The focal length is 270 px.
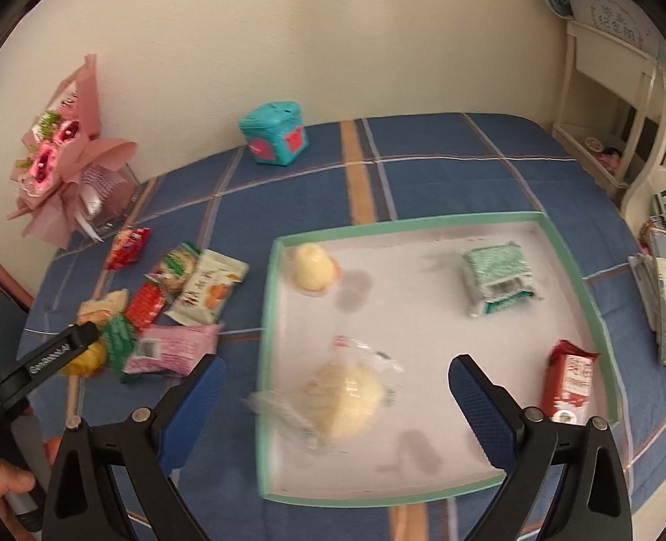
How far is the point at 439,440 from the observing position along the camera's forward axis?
0.546 ft

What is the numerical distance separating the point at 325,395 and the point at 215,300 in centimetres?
16.1

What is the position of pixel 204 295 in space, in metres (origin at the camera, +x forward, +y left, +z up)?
(0.262, 0.134, -0.025)

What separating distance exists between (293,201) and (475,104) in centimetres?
43.0

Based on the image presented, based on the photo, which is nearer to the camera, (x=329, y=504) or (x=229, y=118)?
(x=329, y=504)

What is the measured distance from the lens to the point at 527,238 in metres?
0.253

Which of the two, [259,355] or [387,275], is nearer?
[259,355]

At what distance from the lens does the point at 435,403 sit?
0.602ft

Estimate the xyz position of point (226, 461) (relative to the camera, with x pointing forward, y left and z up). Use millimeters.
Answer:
(179, 92, -163)

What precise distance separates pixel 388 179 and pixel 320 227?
4.53 inches

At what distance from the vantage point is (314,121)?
1.545 feet

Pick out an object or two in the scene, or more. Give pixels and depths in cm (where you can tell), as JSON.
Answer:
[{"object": "pale round cake", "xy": [312, 268], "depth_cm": 24.4}, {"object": "tray", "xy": [573, 259]}, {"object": "green-and-white pack", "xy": [499, 277], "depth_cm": 20.5}, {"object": "clear-wrapped bun", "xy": [343, 397]}, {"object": "red packet", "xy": [568, 384]}]

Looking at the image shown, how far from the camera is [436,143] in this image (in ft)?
1.246

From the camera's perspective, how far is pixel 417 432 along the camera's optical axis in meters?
0.174

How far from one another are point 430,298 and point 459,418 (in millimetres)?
110

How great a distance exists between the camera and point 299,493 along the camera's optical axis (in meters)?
0.157

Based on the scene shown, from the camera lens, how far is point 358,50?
360 millimetres

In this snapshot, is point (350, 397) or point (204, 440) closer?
point (350, 397)
